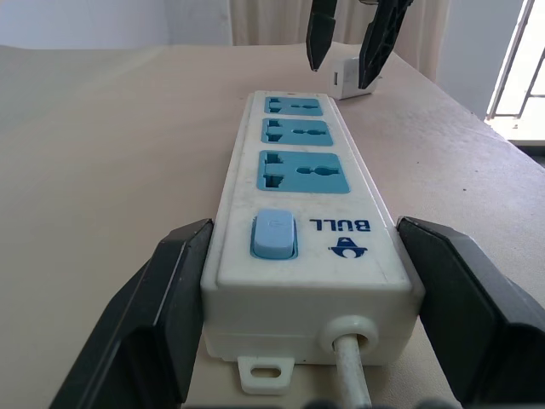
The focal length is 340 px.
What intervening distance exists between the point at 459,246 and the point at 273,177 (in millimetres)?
72

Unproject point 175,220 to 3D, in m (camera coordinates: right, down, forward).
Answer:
(-0.046, 0.007, 0.161)

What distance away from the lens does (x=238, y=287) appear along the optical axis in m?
0.082

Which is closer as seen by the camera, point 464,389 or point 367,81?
point 464,389

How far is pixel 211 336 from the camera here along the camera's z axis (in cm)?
9.2

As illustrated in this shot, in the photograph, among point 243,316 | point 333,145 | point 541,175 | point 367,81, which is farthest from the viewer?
point 367,81

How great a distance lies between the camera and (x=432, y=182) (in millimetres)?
189

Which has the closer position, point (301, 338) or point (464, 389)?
point (464, 389)

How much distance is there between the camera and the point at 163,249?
7.7 centimetres

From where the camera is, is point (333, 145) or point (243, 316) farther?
point (333, 145)

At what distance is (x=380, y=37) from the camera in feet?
0.833

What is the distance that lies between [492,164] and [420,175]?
0.175 feet

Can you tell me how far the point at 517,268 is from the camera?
0.435ft

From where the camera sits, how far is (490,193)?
17.9cm

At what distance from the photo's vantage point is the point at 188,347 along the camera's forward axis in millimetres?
74

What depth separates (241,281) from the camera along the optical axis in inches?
3.23

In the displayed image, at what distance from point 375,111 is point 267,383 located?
251 mm

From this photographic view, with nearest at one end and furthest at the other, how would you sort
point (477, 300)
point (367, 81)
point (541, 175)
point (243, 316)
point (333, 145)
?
1. point (477, 300)
2. point (243, 316)
3. point (333, 145)
4. point (541, 175)
5. point (367, 81)

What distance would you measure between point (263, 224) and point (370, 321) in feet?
0.126

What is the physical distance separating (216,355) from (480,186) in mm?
168

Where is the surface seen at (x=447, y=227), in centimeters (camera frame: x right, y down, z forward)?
(4.6, 0.6, 8.8)

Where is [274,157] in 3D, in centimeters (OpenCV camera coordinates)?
(0.1, -2.1, 14.6)
